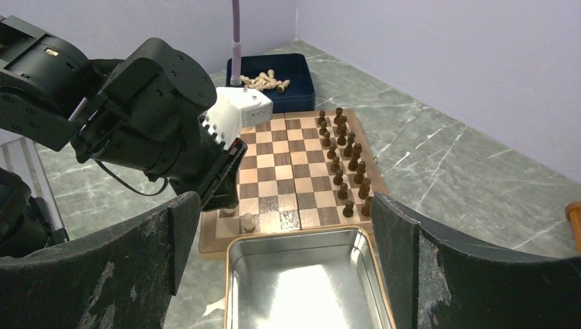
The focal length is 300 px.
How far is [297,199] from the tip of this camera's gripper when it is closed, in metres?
0.313

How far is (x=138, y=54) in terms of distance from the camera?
0.222 meters

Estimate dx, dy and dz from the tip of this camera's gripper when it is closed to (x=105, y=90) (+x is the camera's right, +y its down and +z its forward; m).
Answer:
(-0.142, -0.075, 0.079)

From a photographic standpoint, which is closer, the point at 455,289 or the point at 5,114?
the point at 455,289

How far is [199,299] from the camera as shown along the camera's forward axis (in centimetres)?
38.3

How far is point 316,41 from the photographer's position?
0.857m

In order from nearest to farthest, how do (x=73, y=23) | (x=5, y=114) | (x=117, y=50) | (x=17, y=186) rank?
(x=5, y=114) < (x=17, y=186) < (x=73, y=23) < (x=117, y=50)

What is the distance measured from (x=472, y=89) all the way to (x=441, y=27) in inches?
5.36

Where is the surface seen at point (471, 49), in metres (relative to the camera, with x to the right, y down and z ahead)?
(0.328, -0.213, 0.549)

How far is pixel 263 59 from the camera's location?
0.714 meters

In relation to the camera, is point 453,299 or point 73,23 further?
point 73,23

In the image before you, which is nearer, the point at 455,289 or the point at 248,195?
the point at 455,289

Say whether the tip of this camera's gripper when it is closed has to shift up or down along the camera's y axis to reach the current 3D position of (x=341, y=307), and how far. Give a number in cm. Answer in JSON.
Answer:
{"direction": "down", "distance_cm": 16.2}

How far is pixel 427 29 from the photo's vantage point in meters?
0.597

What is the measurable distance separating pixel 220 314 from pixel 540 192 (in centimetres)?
54.2

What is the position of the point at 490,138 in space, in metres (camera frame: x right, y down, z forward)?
(0.389, -0.050, 0.590)

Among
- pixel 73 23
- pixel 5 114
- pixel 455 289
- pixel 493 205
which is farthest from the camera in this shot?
pixel 73 23

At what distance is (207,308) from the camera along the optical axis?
376 millimetres

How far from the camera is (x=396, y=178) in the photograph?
520 millimetres

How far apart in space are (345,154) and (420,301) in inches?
17.24

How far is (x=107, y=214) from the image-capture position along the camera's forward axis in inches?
18.61

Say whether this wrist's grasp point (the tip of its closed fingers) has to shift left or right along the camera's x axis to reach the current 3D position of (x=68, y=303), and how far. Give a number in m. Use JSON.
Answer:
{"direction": "left", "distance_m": 0.045}

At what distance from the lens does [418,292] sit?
0.091 meters

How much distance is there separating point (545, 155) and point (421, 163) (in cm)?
22.3

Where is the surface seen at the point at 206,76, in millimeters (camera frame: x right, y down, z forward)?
(-82, -80, 272)

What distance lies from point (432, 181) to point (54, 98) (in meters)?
0.518

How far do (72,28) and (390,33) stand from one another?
0.640 meters
